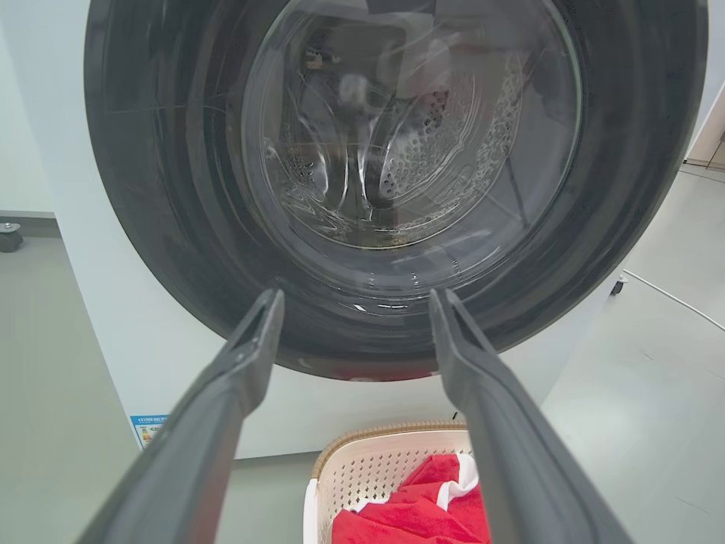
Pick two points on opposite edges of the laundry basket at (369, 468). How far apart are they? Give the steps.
Real span ≈ 21.4 cm
Endpoints: (304, 510), (444, 420)
Span in pixels = √((444 - 304)² + (510 - 420)²) = 166 px
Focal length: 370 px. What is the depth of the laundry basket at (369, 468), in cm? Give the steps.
Depth = focal length × real span / span in pixels = 370 × 21.4 / 166 = 47.7 cm
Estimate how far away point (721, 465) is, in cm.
76.0
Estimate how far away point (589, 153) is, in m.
0.36
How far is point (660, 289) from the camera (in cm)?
138.8
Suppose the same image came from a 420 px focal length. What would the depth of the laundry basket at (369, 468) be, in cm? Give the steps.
Depth = focal length × real span / span in pixels = 420 × 21.4 / 166 = 54.1 cm
